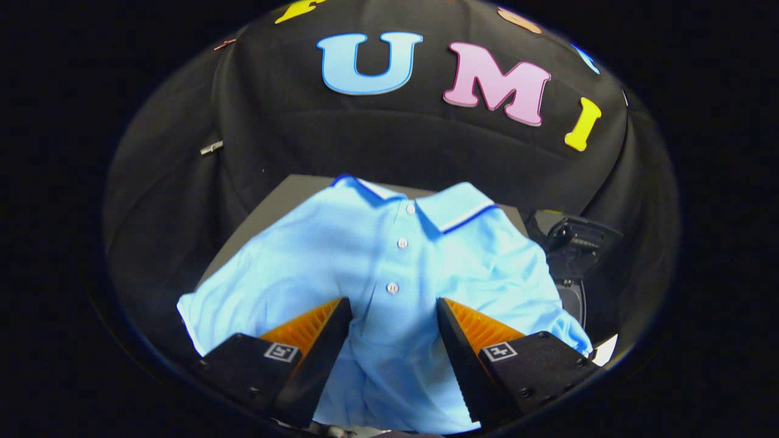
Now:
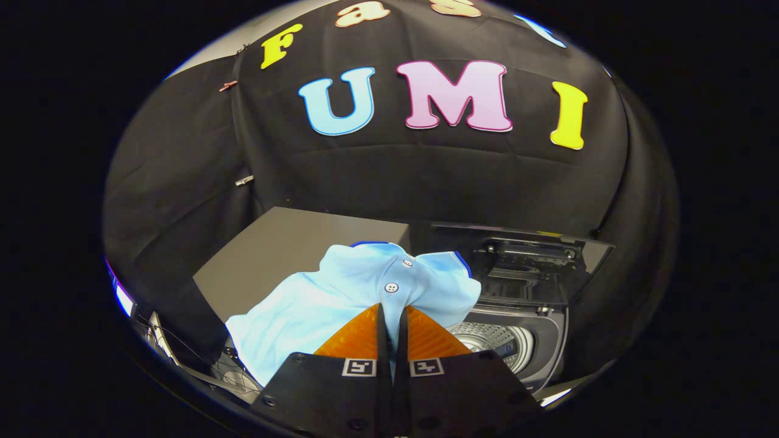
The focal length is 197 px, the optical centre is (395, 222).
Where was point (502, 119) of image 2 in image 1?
[535, 115]
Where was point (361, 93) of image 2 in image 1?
[401, 56]
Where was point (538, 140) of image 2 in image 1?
[556, 138]
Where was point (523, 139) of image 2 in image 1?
[544, 135]
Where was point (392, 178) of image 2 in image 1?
[411, 150]
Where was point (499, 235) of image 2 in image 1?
[566, 220]
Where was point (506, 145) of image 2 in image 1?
[530, 136]
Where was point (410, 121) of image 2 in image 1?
[449, 96]
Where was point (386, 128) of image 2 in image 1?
[419, 97]
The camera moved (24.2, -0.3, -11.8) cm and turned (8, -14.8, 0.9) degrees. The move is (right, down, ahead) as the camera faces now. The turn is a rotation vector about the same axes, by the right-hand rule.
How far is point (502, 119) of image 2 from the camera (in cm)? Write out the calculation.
Same point in image 1: (535, 115)
Lens distortion: too large to triangulate
Estimated depth ≈ 49.8 cm
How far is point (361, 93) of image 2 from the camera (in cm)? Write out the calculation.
Same point in image 1: (401, 56)
Lens distortion: too large to triangulate
Estimated depth ≈ 55.8 cm
